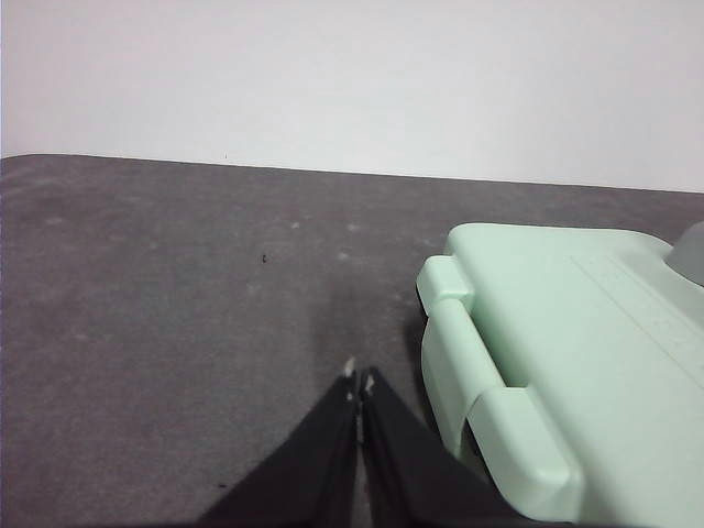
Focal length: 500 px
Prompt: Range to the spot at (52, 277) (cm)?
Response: 40.0 centimetres.

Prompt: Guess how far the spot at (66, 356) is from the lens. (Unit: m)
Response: 0.322 metres.

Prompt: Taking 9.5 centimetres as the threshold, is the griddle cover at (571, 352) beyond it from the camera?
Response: Yes.

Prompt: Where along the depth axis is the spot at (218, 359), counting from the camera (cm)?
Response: 33.5 centimetres.

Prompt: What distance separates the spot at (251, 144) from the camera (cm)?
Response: 68.3 centimetres.

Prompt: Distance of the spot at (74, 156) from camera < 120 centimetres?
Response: Yes.

